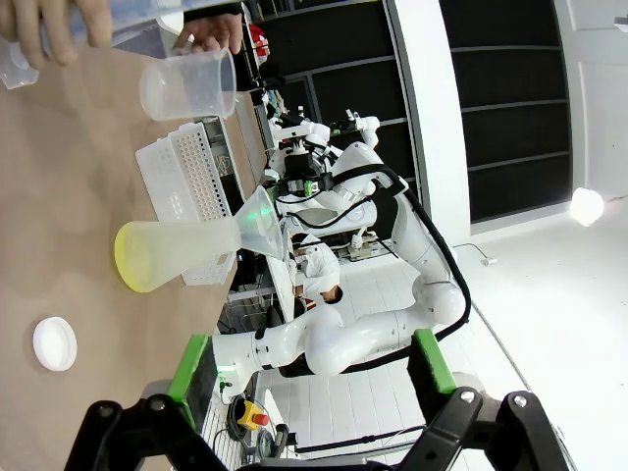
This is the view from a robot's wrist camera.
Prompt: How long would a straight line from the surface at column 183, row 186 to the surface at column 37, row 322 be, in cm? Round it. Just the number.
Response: 34

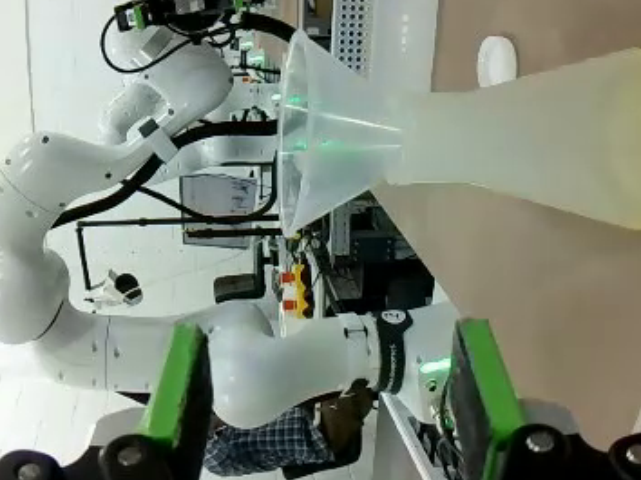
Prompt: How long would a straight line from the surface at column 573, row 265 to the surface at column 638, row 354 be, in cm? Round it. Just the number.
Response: 10

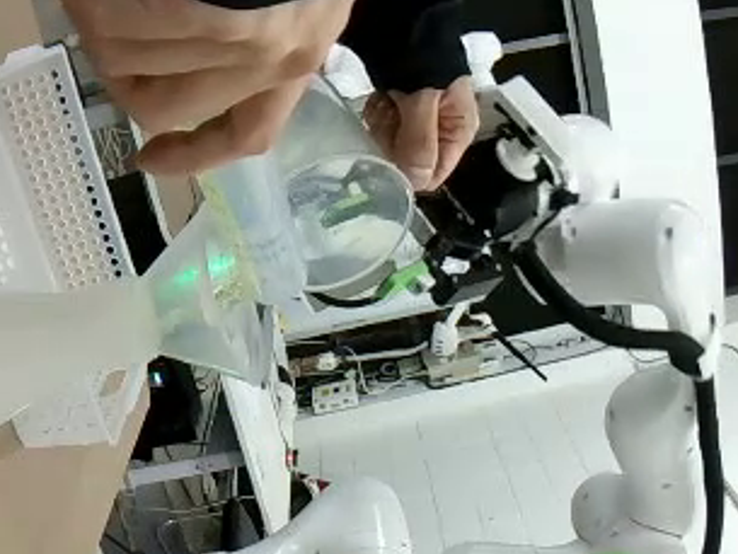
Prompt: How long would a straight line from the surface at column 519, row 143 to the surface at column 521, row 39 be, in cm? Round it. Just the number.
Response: 419

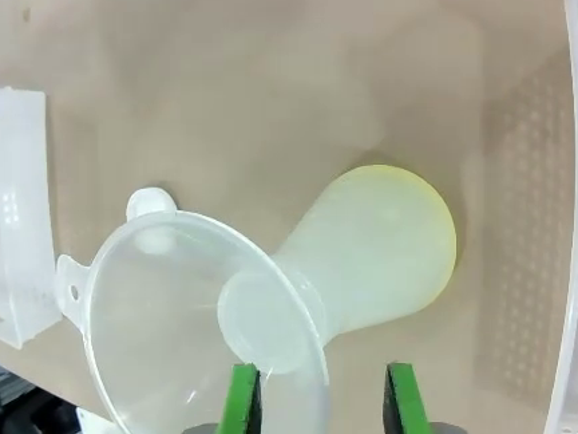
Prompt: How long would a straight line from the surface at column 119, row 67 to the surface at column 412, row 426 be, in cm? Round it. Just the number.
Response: 42

